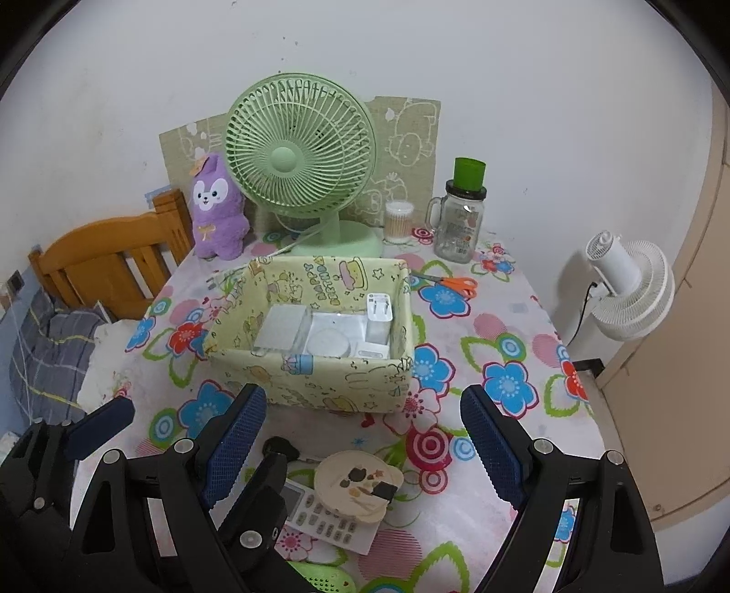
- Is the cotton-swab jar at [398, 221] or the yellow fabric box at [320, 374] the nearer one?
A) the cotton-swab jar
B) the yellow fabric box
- B
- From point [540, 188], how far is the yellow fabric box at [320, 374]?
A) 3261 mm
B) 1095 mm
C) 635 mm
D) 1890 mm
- C
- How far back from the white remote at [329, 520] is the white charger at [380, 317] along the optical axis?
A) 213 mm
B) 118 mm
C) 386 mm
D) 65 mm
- B
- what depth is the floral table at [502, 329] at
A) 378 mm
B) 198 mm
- A
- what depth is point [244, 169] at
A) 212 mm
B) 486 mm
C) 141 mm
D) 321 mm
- D
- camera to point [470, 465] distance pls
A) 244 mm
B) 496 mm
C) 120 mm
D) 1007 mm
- A
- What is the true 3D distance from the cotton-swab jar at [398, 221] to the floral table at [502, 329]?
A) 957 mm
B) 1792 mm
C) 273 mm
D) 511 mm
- C
